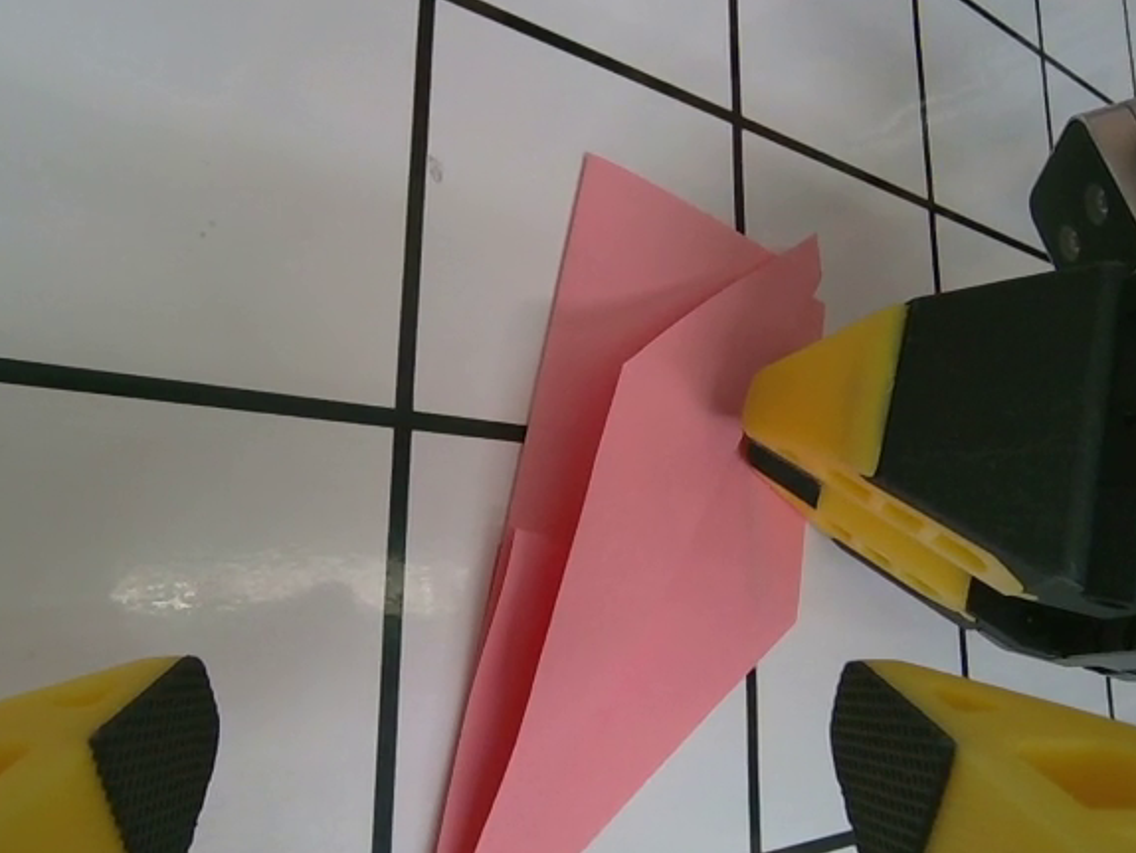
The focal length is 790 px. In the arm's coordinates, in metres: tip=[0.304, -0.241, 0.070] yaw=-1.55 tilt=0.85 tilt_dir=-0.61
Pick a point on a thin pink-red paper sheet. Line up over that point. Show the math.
Thin pink-red paper sheet: at (646, 584)
Spot straight below the gripper: (335, 647)
Offset right in the picture ≈ 0.075 m
Offset up in the picture ≈ 0.010 m
Picture right, in the arm's axes = (cos(yaw), sin(yaw)) = (cos(-1.55), sin(-1.55)) = (0.021, -1.000)
Picture up, in the arm's axes = (-sin(yaw), cos(yaw)) = (1.000, 0.021)
Move = offset right × picture right + offset up × picture up = 0.075 × (0.021, -1.000) + 0.010 × (1.000, 0.021) = (0.012, -0.075) m
Target = tip + move = (0.304, -0.241) + (0.012, -0.075) = (0.316, -0.316) m
Distance to move = √(0.012² + (-0.075)²) = 0.076 m
Lined up to begin with (within 0.02 m)? 0.076 ≥ 0.02, so no
